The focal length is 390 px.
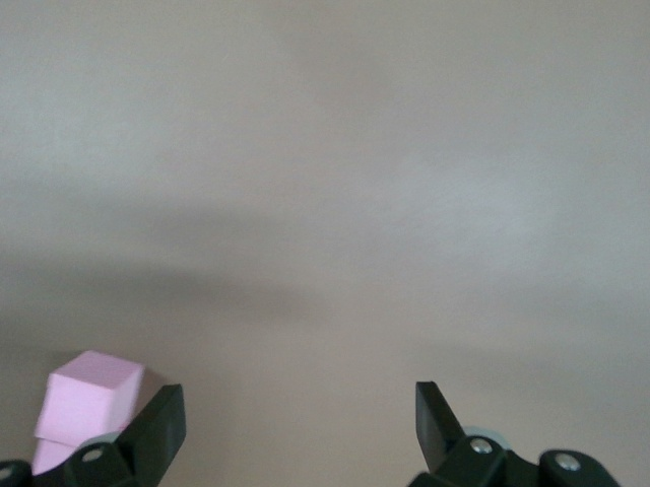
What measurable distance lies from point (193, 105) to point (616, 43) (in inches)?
16.77

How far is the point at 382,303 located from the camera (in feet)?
1.359

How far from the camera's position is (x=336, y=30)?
386 mm

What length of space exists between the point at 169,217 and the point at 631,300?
1.623ft

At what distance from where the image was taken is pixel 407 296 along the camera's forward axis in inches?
16.28

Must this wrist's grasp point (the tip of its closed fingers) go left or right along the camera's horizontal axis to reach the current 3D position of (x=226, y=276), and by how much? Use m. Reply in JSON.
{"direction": "left", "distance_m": 0.094}

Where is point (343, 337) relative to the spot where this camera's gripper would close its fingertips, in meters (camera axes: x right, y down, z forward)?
(0.028, 0.038, 0.253)

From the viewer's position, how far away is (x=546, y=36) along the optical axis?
1.268 feet

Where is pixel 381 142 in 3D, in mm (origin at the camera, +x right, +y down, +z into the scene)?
(54, -104, 398)

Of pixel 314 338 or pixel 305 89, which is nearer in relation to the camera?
pixel 305 89

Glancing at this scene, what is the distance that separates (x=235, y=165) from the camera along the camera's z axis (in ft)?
1.308

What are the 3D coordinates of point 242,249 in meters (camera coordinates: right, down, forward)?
(-0.088, 0.004, 0.407)

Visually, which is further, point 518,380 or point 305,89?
point 518,380

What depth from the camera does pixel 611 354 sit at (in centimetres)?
42.1

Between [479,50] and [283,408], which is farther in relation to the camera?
[283,408]

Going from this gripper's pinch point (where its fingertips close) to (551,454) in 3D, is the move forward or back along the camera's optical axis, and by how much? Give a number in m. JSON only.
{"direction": "back", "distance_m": 0.064}

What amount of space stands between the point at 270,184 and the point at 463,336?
259 millimetres

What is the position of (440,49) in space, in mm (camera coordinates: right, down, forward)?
(112, -195, 388)

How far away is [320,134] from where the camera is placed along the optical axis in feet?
1.301

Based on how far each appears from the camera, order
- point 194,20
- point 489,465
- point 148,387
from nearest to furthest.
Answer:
point 489,465 → point 194,20 → point 148,387

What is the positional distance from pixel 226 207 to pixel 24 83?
0.234 m

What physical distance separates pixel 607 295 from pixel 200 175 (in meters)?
0.446

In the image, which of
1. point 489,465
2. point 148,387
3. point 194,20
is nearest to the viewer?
point 489,465

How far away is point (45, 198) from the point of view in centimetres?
39.8

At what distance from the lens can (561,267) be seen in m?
0.411

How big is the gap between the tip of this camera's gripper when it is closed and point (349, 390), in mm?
278

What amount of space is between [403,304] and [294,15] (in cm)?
31.2
